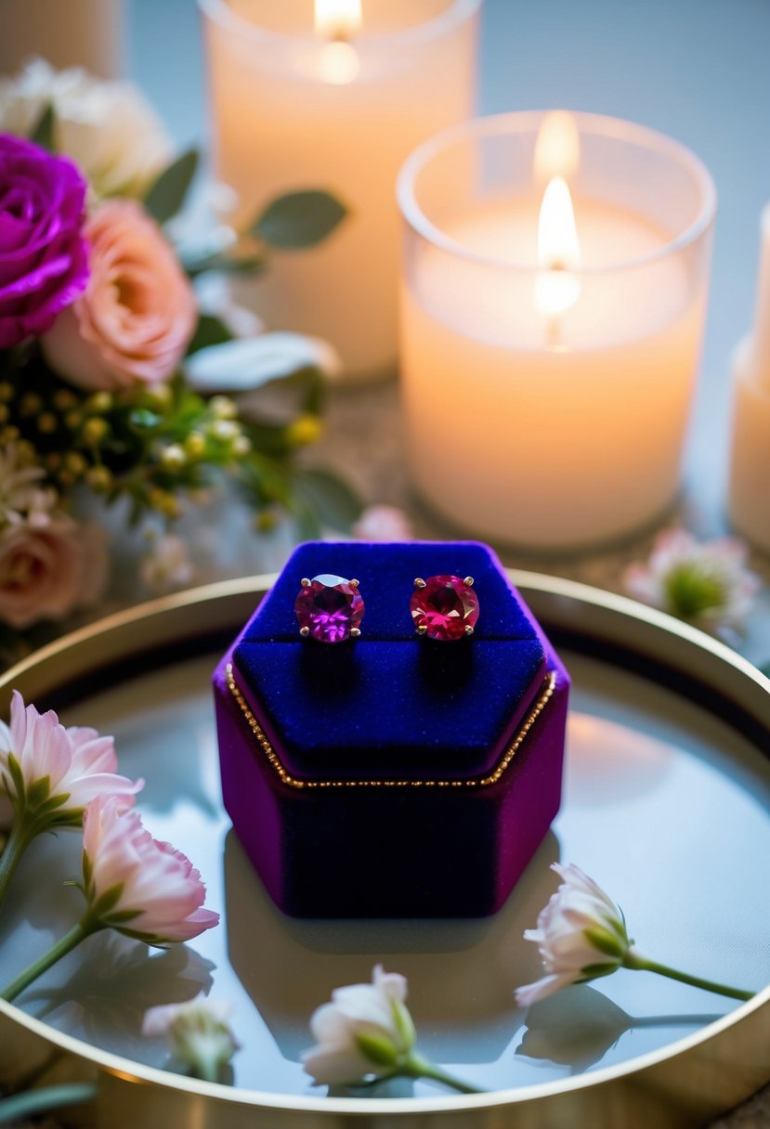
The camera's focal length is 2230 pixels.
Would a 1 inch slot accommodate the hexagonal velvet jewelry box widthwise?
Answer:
nope
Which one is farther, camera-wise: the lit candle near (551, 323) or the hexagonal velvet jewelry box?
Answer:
the lit candle
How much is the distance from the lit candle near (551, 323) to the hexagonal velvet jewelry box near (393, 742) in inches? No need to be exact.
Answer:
5 inches
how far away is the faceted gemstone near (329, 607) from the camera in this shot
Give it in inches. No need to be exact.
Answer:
13 inches
